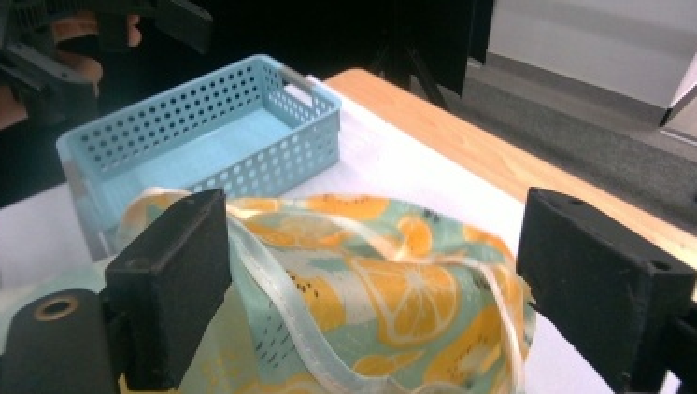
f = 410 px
Query: For this image, determine the depth of the point at 441,81.
1. 73.9 cm 2. 153.8 cm
Result: 2
Query: the point at 570,70 vs the point at 124,19, which is further away
1. the point at 570,70 2. the point at 124,19
Result: 1
Query: Please report the distance between the lens and the point at 677,245.
1. 20.2 cm 2. 40.9 cm 3. 82.8 cm 4. 167.3 cm
Result: 2
Query: At what distance from the camera does the point at 608,77 appear?
1. 95.1 cm 2. 59.1 cm 3. 36.8 cm 4. 153.0 cm
Result: 4
Query: what depth is the point at 88,127 at
1. 99.6 cm 2. 49.4 cm
Result: 2
Query: What's the distance from my viewpoint to the point at 352,103?
1. 62.0 cm 2. 28.2 cm 3. 299.8 cm 4. 136.3 cm
Result: 1
Query: How far from the point at 124,19 is the point at 570,70?
1. 104.0 cm 2. 175.7 cm
Result: 2
